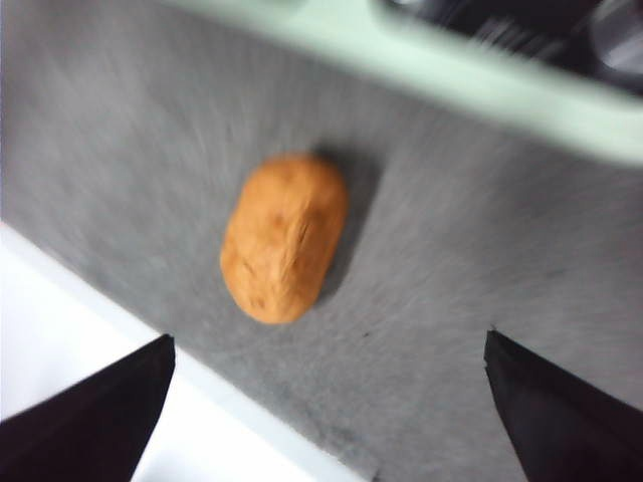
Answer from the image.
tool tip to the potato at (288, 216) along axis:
10.7 cm
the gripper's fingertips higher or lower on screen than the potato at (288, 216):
lower
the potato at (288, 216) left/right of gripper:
left
